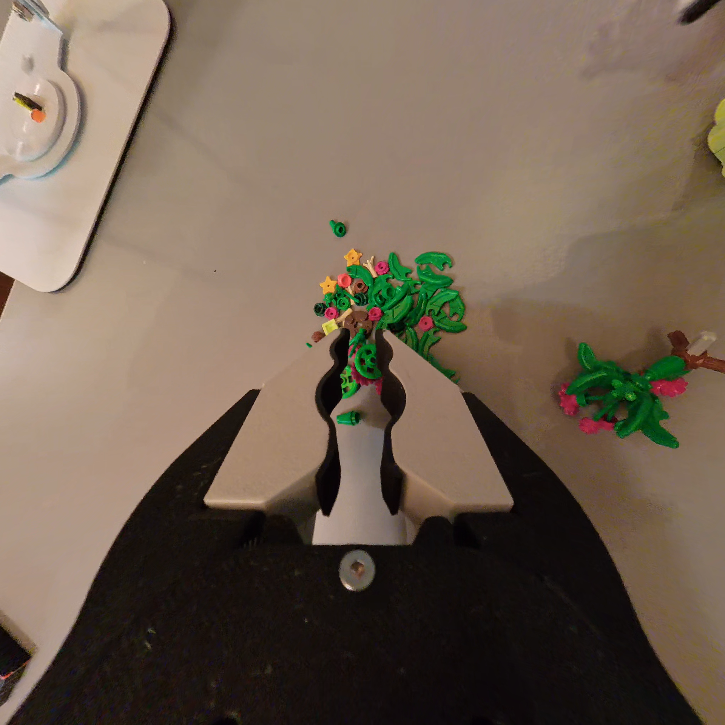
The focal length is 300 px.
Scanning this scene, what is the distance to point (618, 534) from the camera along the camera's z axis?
0.447 ft

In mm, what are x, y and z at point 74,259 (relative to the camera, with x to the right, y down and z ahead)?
(-205, -73, 217)

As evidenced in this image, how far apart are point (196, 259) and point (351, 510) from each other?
182 mm

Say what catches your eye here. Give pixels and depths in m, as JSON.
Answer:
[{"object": "loose green stud", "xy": [337, 228], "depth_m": 0.170}, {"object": "white flat stand", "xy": [78, 137], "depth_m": 0.223}]

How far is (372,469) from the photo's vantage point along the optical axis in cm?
16.4

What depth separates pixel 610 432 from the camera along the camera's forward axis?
140 mm

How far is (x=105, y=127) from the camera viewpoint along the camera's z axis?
0.713 feet

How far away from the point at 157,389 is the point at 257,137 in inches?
6.84

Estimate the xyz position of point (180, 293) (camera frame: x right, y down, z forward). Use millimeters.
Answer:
(-119, -45, 199)

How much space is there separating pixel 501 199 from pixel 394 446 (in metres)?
0.147

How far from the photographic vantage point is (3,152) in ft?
0.763

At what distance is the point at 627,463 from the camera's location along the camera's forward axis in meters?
0.137

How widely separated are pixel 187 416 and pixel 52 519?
5.12 inches

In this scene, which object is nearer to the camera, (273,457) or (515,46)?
(273,457)

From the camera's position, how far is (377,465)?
0.535 ft

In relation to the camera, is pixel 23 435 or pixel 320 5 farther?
pixel 23 435

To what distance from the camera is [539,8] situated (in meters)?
0.158

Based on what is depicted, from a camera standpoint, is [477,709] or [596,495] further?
[596,495]
